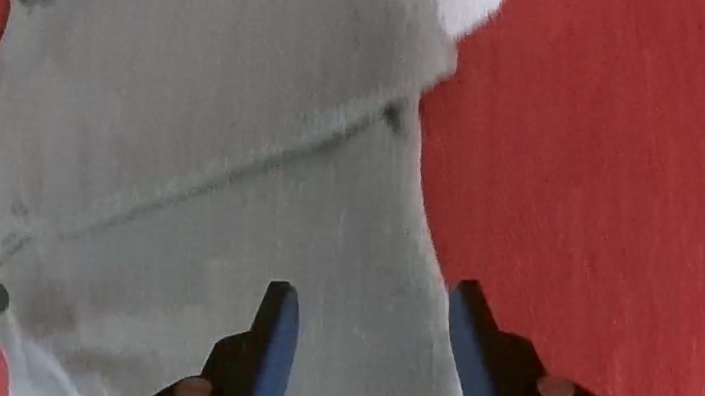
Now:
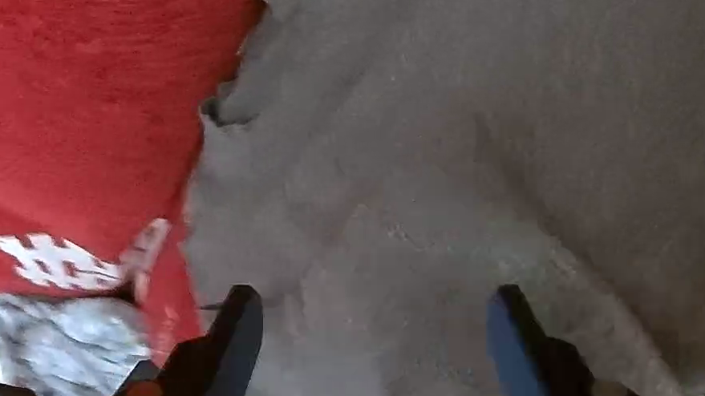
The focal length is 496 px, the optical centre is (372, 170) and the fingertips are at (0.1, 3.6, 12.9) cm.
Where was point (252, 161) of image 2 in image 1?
[38, 41]
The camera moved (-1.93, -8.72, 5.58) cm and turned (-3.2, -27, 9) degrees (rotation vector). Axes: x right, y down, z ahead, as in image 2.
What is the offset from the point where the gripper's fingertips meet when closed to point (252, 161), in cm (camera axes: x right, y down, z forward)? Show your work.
Same point in image 1: (38, 41)
Lens distortion: too large to triangulate
Estimated depth ≈ 30.9 cm
Right of the camera ≈ -7.7 cm
Down from the camera ≈ -0.6 cm
Offset = (right, down, depth) − fingertips = (-7.7, -0.6, 30.9) − (0.1, 3.6, 12.9) = (-7.8, -4.2, 18.0) cm
Is that point where the fingertips would close? no
